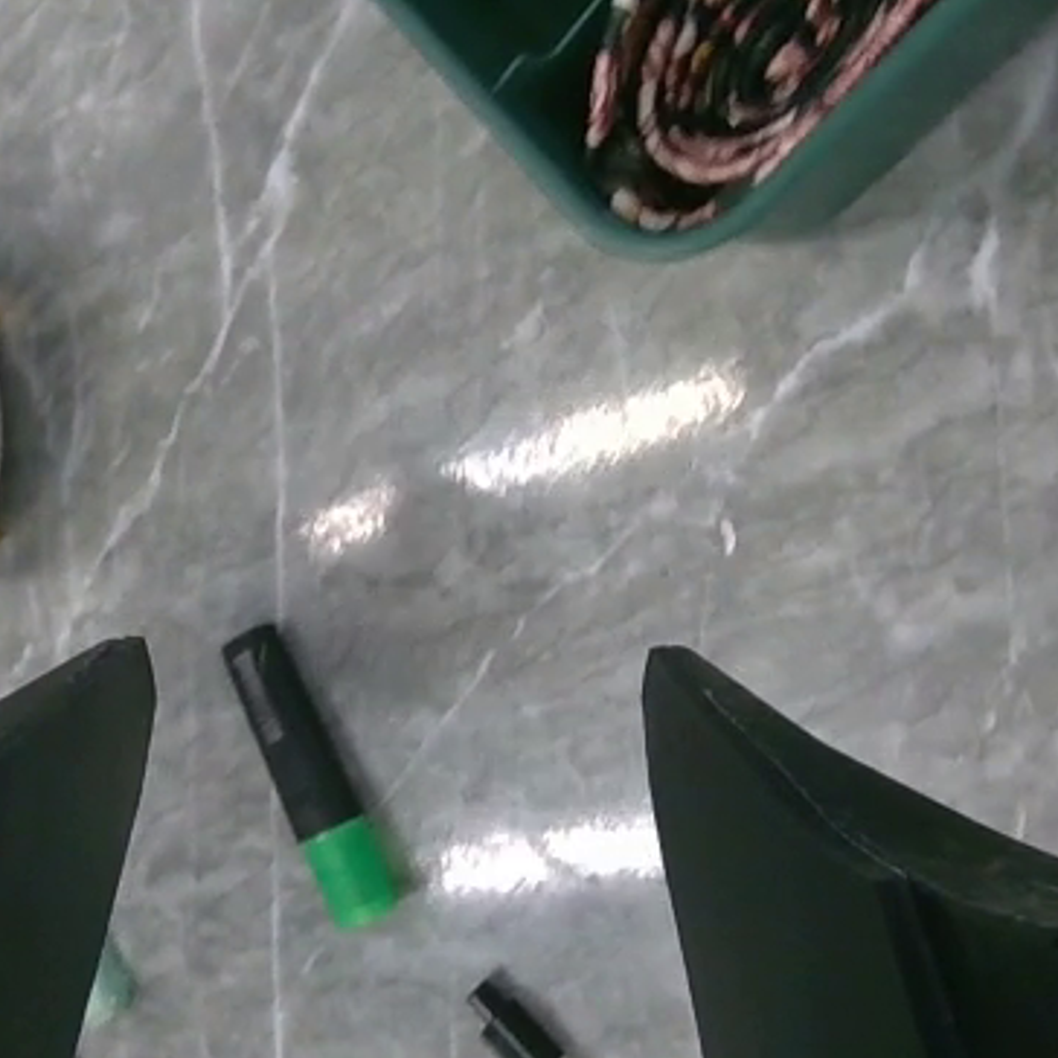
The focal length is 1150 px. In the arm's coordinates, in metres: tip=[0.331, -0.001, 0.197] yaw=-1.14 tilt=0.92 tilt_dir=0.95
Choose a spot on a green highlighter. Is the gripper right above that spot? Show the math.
Green highlighter: pixel (335, 835)
Spot straight below the gripper: (798, 527)
Error right in the picture ≈ -0.142 m
Error up in the picture ≈ -0.110 m
Picture right, in the arm's axes = (cos(yaw), sin(yaw)) = (cos(-1.14), sin(-1.14)) = (0.418, -0.909)
Picture up, in the arm's axes = (-sin(yaw), cos(yaw)) = (0.909, 0.418)
Move = error right × picture right + error up × picture up = -0.142 × (0.418, -0.909) + (-0.110) × (0.909, 0.418) = (-0.159, 0.083) m
New position = tip + move = (0.331, -0.001) + (-0.159, 0.083) = (0.172, 0.082) m
Distance to move = √((-0.159)² + 0.083²) = 0.179 m
Lined up (within 0.02 m)? 0.179 ≥ 0.02, so no
